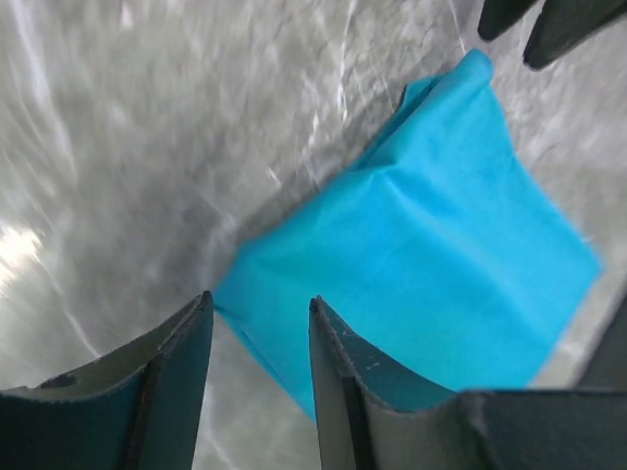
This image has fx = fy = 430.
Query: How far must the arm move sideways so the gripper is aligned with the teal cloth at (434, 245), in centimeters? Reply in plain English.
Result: The left/right displacement of the teal cloth at (434, 245) relative to the tool tip is 9.2 cm to the right.
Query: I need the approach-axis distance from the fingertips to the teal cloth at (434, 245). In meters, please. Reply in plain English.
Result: The approach depth from the fingertips to the teal cloth at (434, 245) is about 0.074 m.
